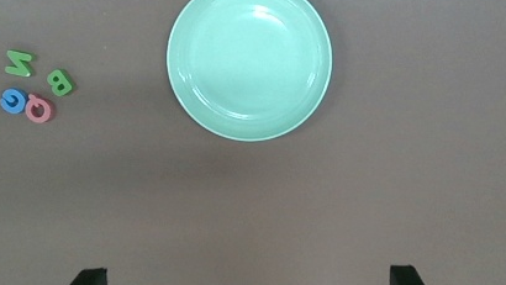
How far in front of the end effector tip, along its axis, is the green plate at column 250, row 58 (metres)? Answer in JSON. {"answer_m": 0.441}
